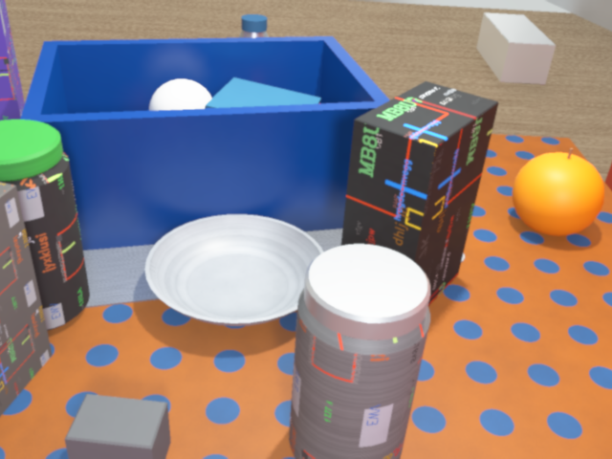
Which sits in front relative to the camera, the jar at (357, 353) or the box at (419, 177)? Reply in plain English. In this photo, of the jar at (357, 353) and the box at (419, 177), the one closer to the camera is the jar.
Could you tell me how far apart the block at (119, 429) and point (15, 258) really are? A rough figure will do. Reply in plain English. Taking depth into account, the block at (119, 429) and point (15, 258) are 0.12 m apart.
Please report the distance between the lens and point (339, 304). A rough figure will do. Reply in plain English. Looking through the camera, point (339, 304) is about 0.31 m away.
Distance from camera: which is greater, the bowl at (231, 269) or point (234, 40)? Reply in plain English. Between the bowl at (231, 269) and point (234, 40), the object deeper in the scene is point (234, 40).
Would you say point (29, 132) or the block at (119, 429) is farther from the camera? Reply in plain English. Measured from the camera, the farther of point (29, 132) and the block at (119, 429) is point (29, 132).
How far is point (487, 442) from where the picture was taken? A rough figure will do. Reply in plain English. Point (487, 442) is at a depth of 0.41 m.
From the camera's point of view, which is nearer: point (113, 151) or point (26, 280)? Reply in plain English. Comparing point (113, 151) with point (26, 280), the nearer to the camera is point (26, 280).
